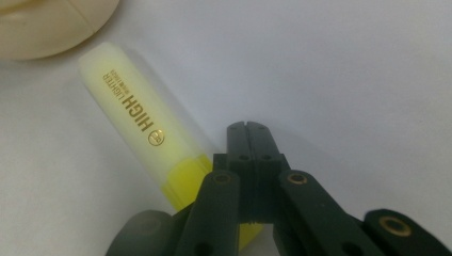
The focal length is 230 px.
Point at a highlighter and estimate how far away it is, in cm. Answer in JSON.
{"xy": [144, 132], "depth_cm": 10.7}
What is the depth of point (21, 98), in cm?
12.5
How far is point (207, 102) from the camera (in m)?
0.12
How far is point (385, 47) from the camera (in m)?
0.13
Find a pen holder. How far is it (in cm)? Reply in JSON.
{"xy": [50, 25], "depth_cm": 11.2}
